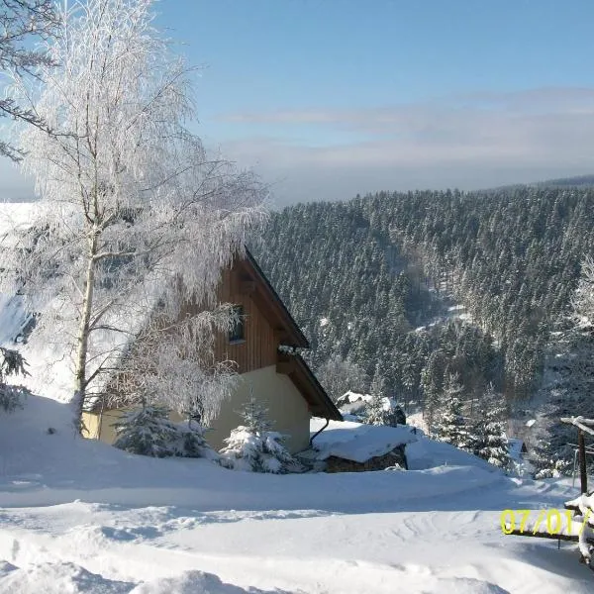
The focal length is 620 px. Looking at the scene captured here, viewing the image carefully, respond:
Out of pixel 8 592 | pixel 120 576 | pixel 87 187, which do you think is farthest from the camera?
pixel 87 187

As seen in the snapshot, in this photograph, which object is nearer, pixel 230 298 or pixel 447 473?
pixel 447 473

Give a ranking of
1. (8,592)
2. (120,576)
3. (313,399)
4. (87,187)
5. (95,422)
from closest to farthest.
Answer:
1. (8,592)
2. (120,576)
3. (87,187)
4. (95,422)
5. (313,399)

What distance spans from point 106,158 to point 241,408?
8381 millimetres

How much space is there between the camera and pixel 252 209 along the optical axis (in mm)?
10445

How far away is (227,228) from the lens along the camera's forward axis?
404 inches

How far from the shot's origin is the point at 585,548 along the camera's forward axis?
5082 mm

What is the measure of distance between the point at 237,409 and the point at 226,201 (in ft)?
23.7

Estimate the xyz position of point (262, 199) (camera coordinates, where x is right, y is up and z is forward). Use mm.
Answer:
(-596, 1703, 10750)

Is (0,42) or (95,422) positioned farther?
(95,422)

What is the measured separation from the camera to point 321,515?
25.9 ft

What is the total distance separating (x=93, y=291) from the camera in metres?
10.7

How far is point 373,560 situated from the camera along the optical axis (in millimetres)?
5074

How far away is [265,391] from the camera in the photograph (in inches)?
692

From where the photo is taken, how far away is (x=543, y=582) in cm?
458

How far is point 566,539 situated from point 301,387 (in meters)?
14.1

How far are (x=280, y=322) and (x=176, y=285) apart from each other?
7.30 m

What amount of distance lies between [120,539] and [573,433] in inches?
845

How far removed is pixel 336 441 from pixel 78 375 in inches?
417

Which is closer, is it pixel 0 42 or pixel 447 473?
pixel 0 42

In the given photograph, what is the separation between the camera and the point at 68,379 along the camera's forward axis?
11.6 m

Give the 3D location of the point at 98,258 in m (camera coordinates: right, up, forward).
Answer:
(-3.41, 0.65, 10.56)

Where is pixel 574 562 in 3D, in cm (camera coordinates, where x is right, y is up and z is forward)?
(236, -226, 523)
